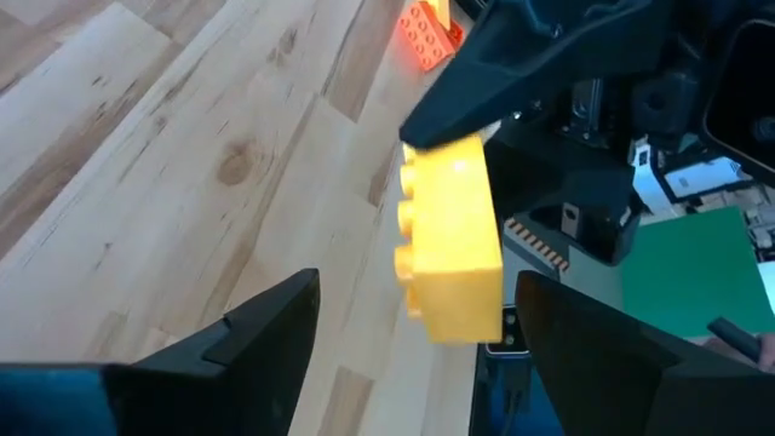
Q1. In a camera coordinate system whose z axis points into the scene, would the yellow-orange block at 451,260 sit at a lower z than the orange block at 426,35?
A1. yes

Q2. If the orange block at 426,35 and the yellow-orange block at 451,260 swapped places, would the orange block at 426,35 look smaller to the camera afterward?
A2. no

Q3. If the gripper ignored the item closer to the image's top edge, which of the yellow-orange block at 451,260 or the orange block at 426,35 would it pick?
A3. the yellow-orange block

